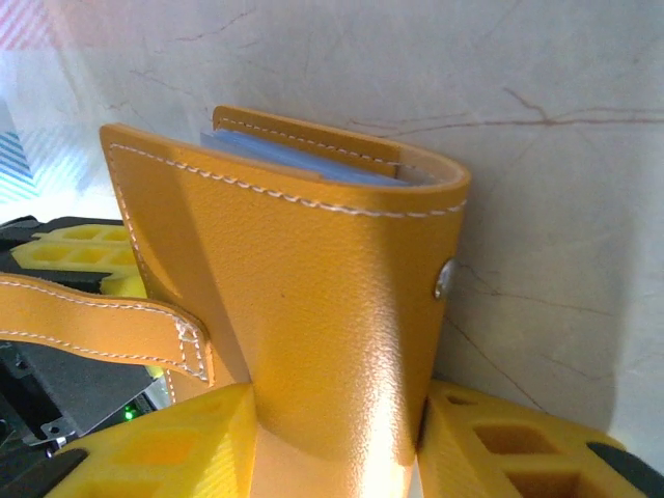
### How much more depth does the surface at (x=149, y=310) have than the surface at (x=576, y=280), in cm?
3.5 cm

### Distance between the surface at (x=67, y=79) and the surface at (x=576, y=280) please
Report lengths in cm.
26.4 cm

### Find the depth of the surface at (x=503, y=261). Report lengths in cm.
6.8 cm

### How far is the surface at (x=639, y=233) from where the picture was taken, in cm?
5.2 cm

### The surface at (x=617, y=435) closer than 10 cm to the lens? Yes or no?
yes

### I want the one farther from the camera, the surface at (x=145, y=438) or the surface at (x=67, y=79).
the surface at (x=67, y=79)

